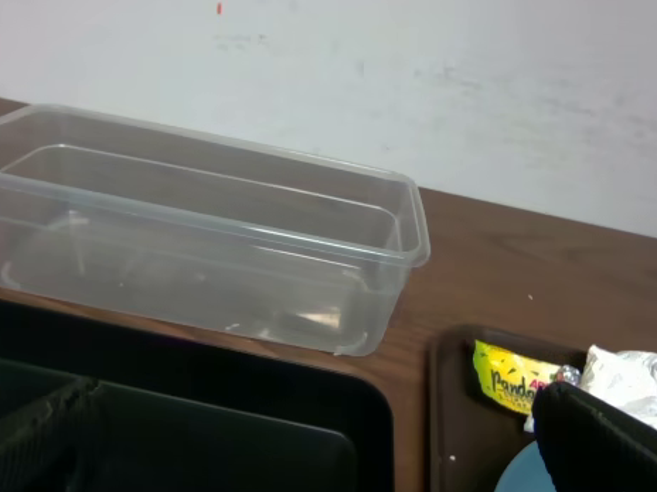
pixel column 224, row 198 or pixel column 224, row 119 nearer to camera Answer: pixel column 224, row 198
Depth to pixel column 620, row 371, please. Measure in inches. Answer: ~12.7 in
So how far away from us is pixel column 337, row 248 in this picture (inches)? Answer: ~10.7 in
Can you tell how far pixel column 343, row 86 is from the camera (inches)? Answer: ~22.0 in
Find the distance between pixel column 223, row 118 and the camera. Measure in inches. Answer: ~23.3 in
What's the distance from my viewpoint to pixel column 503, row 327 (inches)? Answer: ~15.6 in
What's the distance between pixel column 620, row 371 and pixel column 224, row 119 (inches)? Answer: ~19.8 in
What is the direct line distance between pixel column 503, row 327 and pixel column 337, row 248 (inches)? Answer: ~8.0 in
